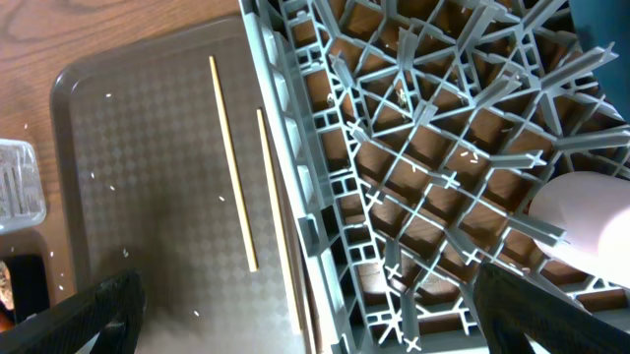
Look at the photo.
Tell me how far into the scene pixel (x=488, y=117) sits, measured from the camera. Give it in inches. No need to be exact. Approximately 11in
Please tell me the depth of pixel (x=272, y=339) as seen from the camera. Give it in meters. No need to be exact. Approximately 0.35m
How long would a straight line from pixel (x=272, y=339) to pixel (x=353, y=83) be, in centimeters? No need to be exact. Approximately 28cm
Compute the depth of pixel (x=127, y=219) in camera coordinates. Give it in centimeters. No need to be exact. Approximately 39cm
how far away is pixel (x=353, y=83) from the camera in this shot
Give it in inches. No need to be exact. Approximately 12in
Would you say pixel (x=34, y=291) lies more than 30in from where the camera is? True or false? False
